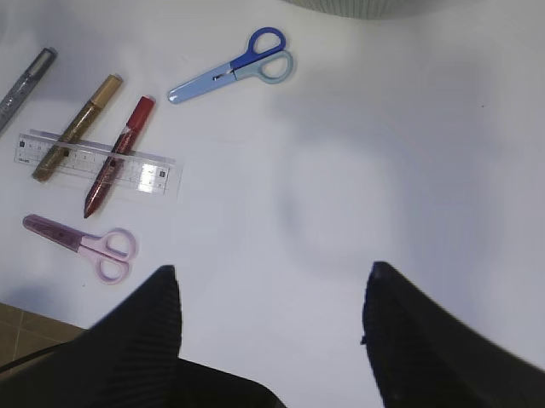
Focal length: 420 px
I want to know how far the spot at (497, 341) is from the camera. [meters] 0.351m
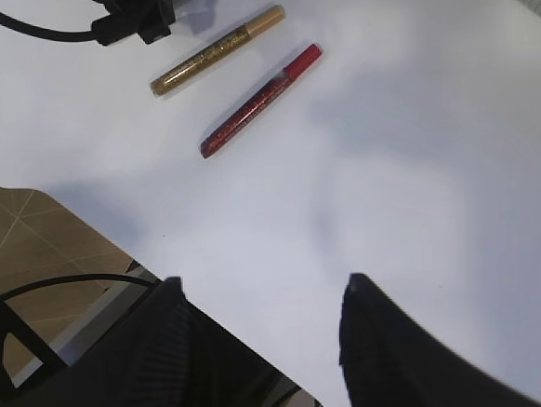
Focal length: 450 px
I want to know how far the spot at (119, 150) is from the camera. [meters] 0.417m
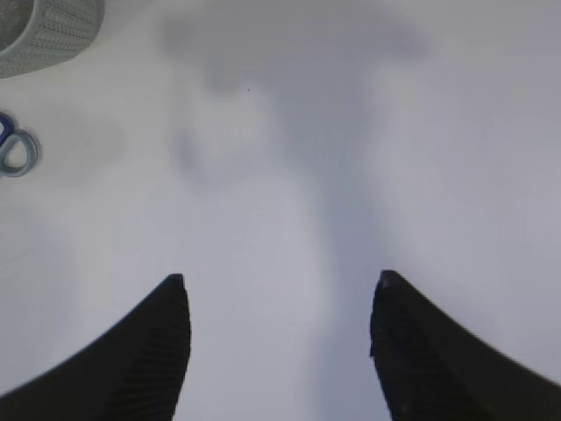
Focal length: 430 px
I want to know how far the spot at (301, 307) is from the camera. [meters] 0.324m
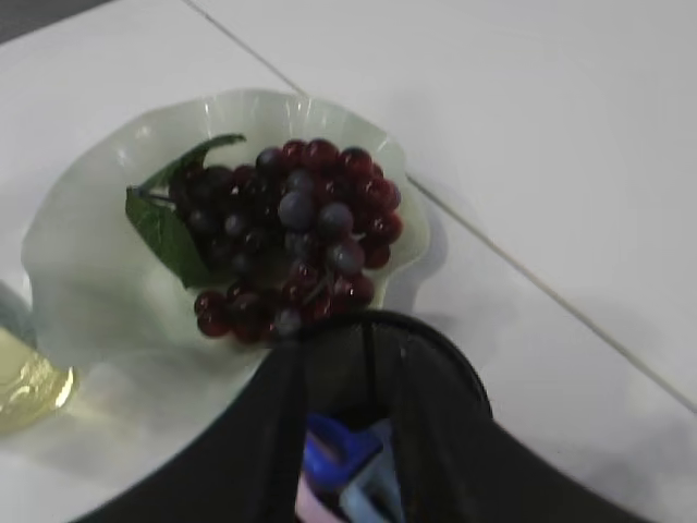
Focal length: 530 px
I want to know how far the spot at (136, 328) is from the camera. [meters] 0.303m
